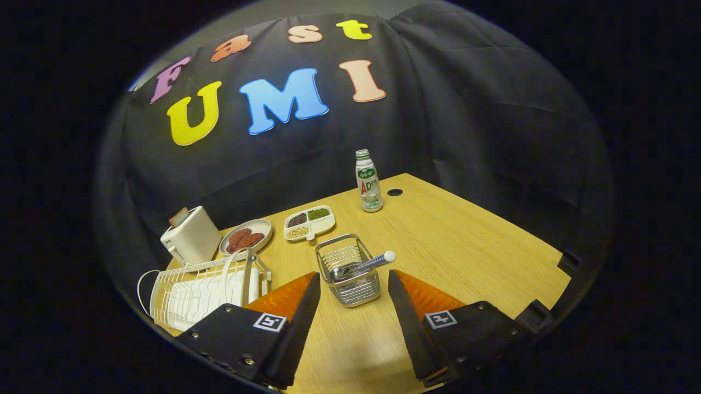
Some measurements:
- From where this photo was taken, how far away is the plate at 262,234?
- About 51.2 cm
- Depth check: which is nearer the camera, the wooden table at 449,241 or the bottle at 368,181?
- The wooden table
- Which one's further back, the surface at 415,100 or the surface at 366,209?
- The surface at 415,100
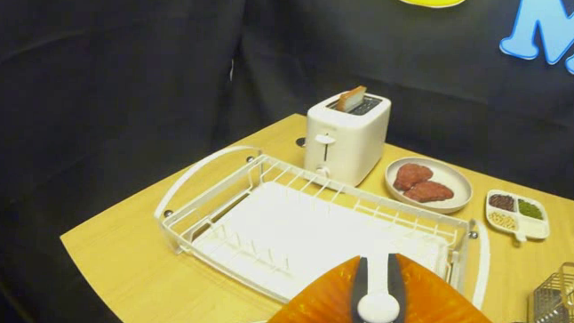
- From where this photo was taken, how far away is the surface at 377,125?
- About 59.5 cm
- Depth check: which is nearer the camera, the white toaster at 346,137 or the surface at 406,136?
- The white toaster at 346,137
- Which one's further back, the table at 161,293 or the surface at 424,247?
- The surface at 424,247
